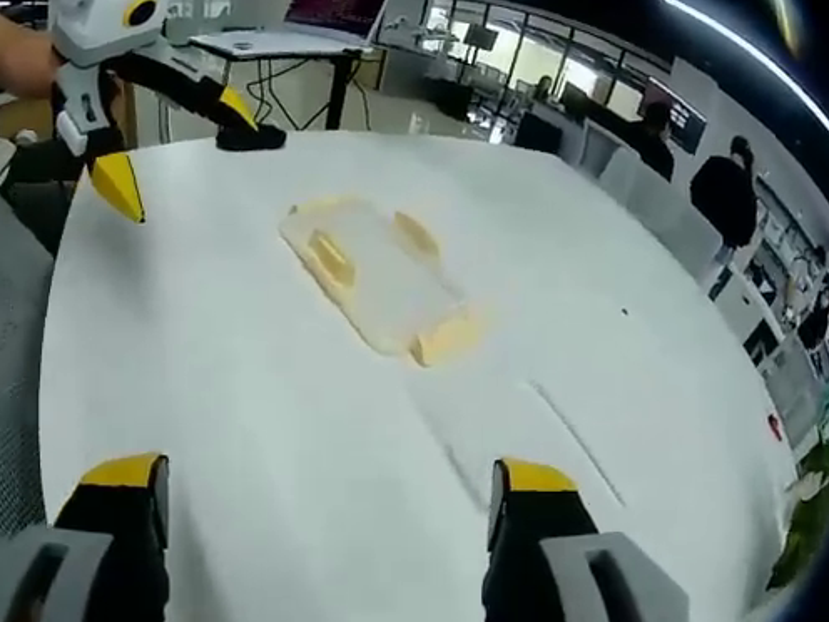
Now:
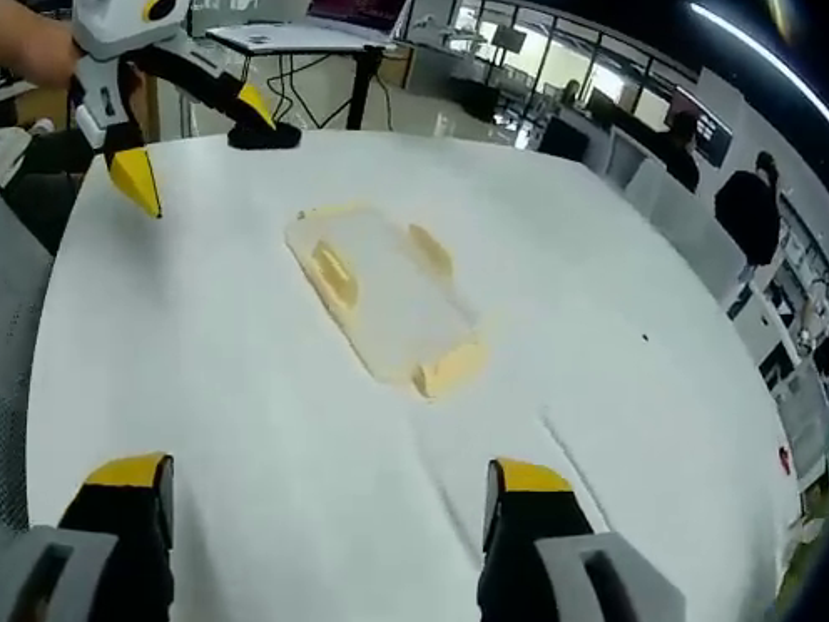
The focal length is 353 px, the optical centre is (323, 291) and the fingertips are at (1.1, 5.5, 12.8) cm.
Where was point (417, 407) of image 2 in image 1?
[414, 375]
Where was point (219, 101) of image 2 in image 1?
[201, 105]
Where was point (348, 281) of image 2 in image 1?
[345, 264]
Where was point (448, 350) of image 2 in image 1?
[439, 324]
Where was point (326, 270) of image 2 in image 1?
[323, 255]
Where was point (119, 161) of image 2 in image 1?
[101, 167]
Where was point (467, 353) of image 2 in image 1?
[457, 327]
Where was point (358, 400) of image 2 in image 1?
[361, 371]
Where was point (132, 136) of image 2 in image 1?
[114, 141]
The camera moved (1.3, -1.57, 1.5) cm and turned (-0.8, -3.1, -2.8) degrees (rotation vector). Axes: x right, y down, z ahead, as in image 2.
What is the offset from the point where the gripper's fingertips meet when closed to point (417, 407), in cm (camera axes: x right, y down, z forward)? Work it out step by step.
Match in image 1: (414, 375)
Lens distortion: too large to triangulate
Depth by eye ≈ 21.1 cm
Right of the camera ≈ 6.0 cm
Down from the camera ≈ 7.4 cm
From the fingertips = (right, down, depth) - fingertips = (6.0, 7.4, 21.1) - (1.1, 5.5, 12.8) = (4.9, 1.9, 8.3) cm
Between the fingers? no
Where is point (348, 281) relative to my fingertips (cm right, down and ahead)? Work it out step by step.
Match in image 1: (345, 264)
Lens distortion: small
Without the rotation = (345, 264) rotated by (0.8, 3.1, 2.8) degrees = (366, 260)
Disparity in y = 260 - 281 = -21 px
Pixels from centre = 260 - 291 = -31 px
Depth = (focal length * move down - pixels from centre * move ahead) / disparity = (353 * (-1.57) - (-31) * 1.5) / (-21) = (-554.21 - (-46.5)) / (-21) = -507.71 / (-21) = 24.2 cm
Right of the camera = (x - centre x) * depth / focal length = (348 - 323) * 24.2 / 353 = 1.7 cm
Down from the camera = (y - centre y) * depth / focal length = (281 - 291) * 24.2 / 353 = -0.7 cm
From the fingertips = (right, down, depth) - fingertips = (1.7, -0.7, 24.2) - (1.1, 5.5, 12.8) = (0.6, -6.2, 11.4) cm
Between the fingers? no
